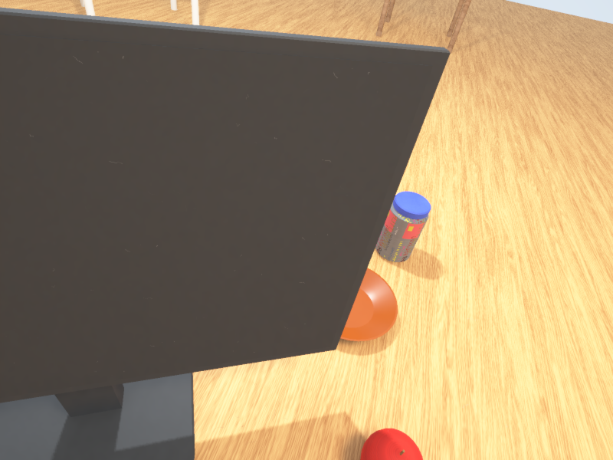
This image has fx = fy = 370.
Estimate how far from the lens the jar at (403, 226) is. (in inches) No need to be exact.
That's 26 inches.

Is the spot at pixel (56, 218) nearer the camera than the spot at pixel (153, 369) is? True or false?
True.

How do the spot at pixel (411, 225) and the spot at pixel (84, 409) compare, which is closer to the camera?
The spot at pixel (84, 409) is in front.

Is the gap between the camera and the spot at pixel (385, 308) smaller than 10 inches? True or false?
False.

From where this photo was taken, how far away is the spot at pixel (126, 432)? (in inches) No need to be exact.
It's about 17 inches away.

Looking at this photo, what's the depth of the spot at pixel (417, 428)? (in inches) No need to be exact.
Roughly 19 inches.

